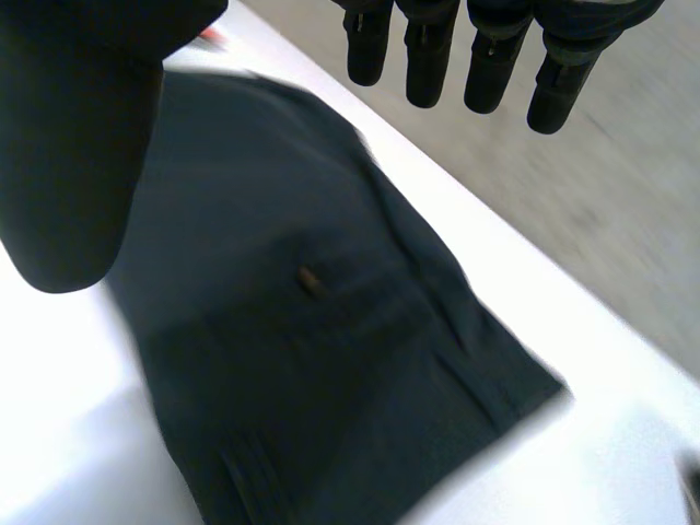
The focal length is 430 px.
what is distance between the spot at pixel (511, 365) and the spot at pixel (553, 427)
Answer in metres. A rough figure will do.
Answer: 0.06 metres
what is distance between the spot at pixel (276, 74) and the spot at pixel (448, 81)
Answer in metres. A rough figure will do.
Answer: 0.25 metres
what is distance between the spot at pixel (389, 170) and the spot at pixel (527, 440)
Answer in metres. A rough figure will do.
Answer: 0.34 metres
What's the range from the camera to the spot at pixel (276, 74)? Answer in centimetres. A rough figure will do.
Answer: 59 centimetres
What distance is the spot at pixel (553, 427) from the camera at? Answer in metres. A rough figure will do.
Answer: 0.40 metres
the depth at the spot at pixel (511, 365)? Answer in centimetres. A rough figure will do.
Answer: 42 centimetres
